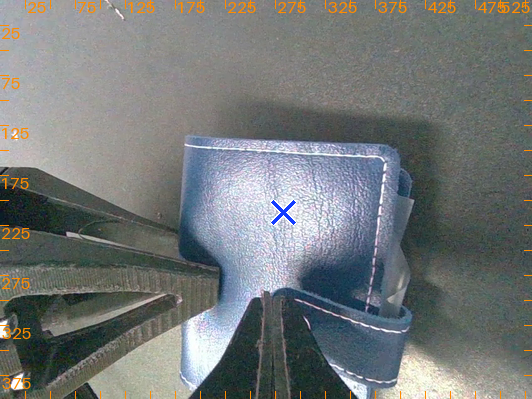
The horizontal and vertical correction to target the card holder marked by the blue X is 0.3 centimeters right and 2.4 centimeters up.
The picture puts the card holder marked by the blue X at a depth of 10.1 centimeters.
